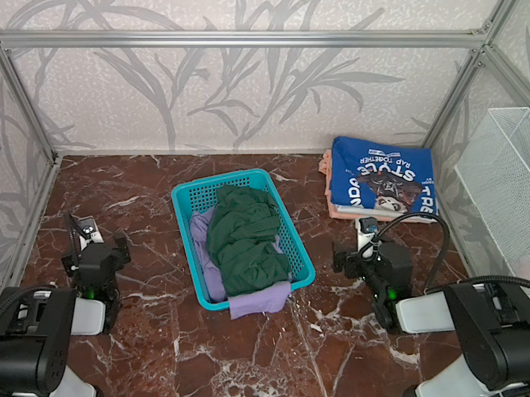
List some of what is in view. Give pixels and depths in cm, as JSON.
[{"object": "aluminium back crossbar", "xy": [442, 39], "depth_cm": 96.1}]
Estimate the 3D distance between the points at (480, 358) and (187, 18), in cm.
88.0
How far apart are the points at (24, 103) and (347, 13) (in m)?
0.882
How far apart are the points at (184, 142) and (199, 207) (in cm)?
27.8
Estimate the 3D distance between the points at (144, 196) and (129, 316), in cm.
35.5
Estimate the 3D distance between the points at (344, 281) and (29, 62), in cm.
98.4
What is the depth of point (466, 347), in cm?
50.2
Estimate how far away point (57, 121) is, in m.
1.188
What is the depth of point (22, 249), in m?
1.065
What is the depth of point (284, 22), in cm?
96.5
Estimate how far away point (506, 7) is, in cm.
90.0
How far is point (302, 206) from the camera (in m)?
1.115
